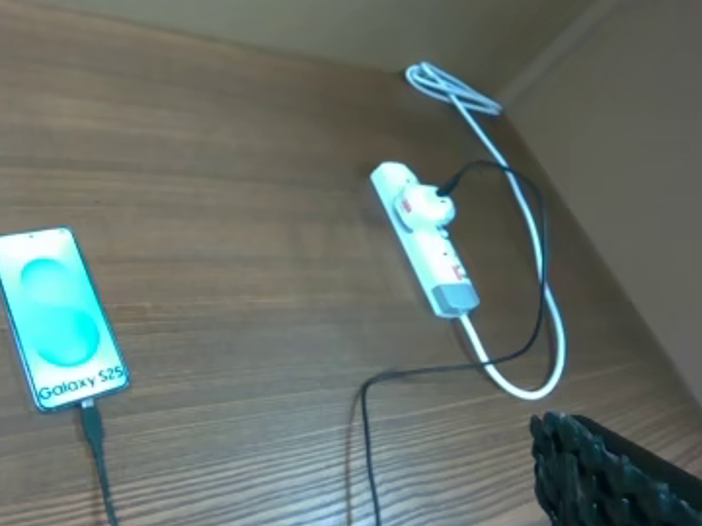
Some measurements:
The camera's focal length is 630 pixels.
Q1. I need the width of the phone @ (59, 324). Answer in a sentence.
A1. My estimate is 6.8 cm.

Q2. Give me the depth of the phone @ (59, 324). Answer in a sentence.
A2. I'd say 47.3 cm.

